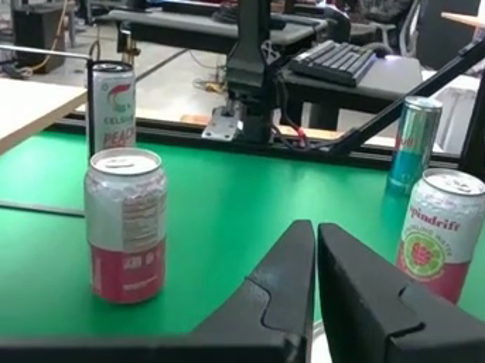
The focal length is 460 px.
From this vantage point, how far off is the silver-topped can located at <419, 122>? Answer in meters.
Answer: 0.626 m
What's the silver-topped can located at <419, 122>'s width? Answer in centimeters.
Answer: 5.0 cm
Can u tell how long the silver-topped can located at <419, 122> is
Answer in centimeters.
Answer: 13.8 cm
